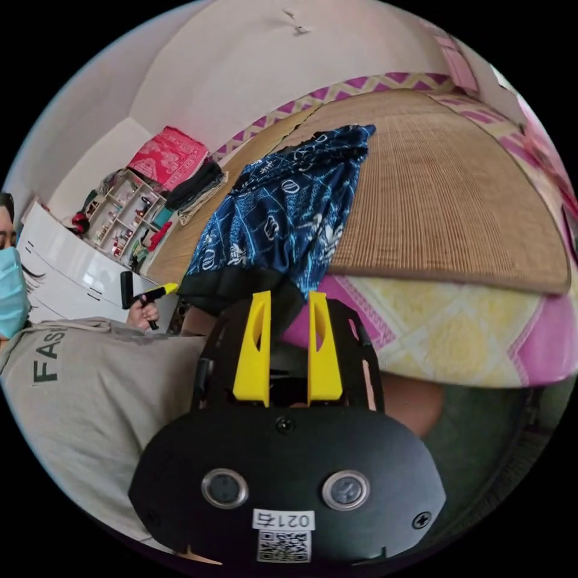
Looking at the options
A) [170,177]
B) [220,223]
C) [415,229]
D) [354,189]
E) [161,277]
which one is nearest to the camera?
[415,229]

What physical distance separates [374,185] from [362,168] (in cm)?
8.9

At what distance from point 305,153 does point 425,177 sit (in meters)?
0.374

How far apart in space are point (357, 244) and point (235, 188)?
0.636 meters

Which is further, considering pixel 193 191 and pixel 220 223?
pixel 193 191

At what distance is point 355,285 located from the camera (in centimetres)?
25.1

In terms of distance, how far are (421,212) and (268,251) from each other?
1.003 ft

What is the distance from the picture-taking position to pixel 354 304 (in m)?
0.242

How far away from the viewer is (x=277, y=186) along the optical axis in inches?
18.86

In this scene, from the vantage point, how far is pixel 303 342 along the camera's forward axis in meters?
0.267

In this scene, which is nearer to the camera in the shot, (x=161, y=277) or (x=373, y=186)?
(x=373, y=186)

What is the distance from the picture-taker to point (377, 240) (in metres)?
0.252

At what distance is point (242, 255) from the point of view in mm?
395

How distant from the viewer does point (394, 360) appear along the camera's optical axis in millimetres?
185

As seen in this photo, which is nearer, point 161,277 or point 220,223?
point 220,223

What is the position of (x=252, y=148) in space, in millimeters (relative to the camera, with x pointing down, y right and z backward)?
(-1246, -335, -1111)

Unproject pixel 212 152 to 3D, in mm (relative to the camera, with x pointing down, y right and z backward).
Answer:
(-2386, -1328, -2064)

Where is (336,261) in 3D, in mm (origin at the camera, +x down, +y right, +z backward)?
(-57, 75, -277)

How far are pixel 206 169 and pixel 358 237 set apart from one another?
1074 millimetres

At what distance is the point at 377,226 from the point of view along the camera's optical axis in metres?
0.263

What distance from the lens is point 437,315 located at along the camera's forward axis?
6.76 inches

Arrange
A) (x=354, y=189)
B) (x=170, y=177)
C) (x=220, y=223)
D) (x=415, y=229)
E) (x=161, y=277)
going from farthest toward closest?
(x=170, y=177)
(x=161, y=277)
(x=220, y=223)
(x=354, y=189)
(x=415, y=229)

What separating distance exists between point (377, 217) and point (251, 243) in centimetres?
28.5
